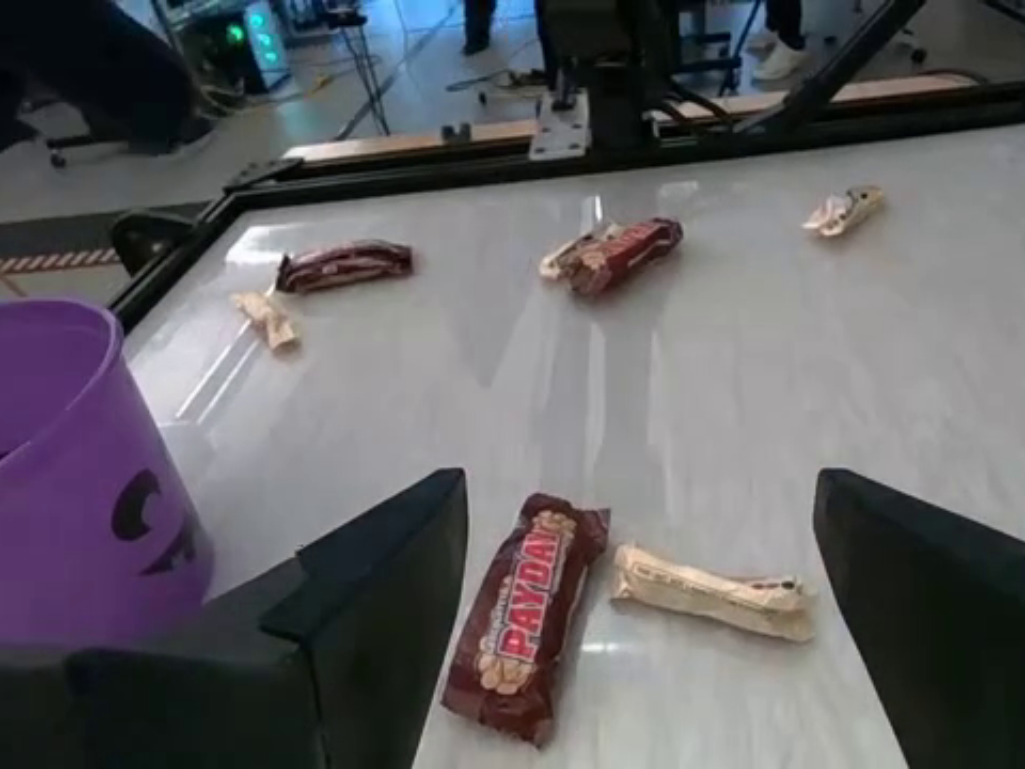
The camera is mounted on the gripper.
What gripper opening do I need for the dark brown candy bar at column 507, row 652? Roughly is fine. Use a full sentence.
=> The breadth of the dark brown candy bar at column 507, row 652 is about 0.03 meters.
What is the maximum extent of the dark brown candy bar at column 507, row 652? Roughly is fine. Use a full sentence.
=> The span of the dark brown candy bar at column 507, row 652 along its longest direction is 0.09 meters.
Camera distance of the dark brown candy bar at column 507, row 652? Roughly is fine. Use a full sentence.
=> The range from the camera to the dark brown candy bar at column 507, row 652 is 0.24 meters.
